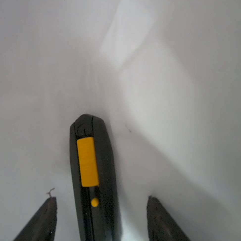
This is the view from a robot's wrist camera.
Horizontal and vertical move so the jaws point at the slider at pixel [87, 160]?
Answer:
0.009 metres left, then 0.010 metres up
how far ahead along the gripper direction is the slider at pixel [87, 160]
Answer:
0.027 metres
